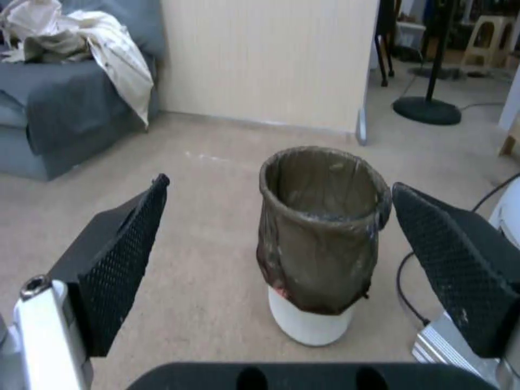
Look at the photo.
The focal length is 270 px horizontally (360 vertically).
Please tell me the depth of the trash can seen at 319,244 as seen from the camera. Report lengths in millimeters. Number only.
455

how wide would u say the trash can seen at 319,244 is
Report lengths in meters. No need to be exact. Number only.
0.24

